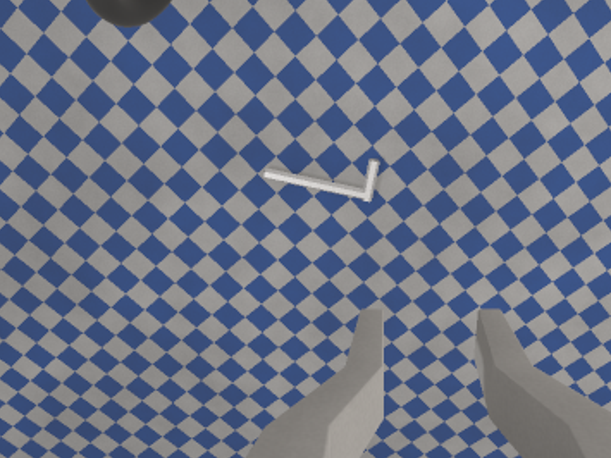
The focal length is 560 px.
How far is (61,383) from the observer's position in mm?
369

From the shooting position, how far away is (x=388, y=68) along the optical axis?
0.269 metres

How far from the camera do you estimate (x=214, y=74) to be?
28.4cm

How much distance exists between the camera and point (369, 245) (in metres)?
0.303

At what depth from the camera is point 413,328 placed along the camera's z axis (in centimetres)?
31.8

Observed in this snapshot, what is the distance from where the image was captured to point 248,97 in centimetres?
28.5

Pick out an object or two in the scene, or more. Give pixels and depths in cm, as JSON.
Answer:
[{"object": "hex key", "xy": [329, 185], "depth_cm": 28.9}]

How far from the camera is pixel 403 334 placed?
0.320 meters
